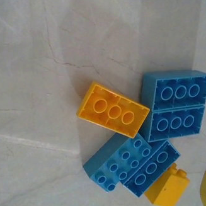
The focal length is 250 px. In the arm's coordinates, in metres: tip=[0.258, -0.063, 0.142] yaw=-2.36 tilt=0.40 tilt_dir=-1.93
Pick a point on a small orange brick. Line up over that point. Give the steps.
Small orange brick: at (167, 186)
Where the gripper would land: (22, 90)
Error right in the image ~ 0.137 m
Error up in the image ~ -0.112 m
Image right, in the arm's axes = (cos(yaw), sin(yaw)) = (cos(-2.36), sin(-2.36)) = (-0.710, -0.704)
Image up, in the arm's axes = (-sin(yaw), cos(yaw)) = (0.704, -0.710)
Move = error right * image right + error up * image up = 0.137 * (-0.710, -0.704) + (-0.112) * (0.704, -0.710) = (-0.176, -0.017) m
Target = tip + move = (0.258, -0.063) + (-0.176, -0.017) = (0.082, -0.080) m
Length of the move = sqrt((-0.176)**2 + (-0.017)**2) = 0.177 m
Lined up before moving (within 0.02 m)? 0.177 >= 0.02, so no
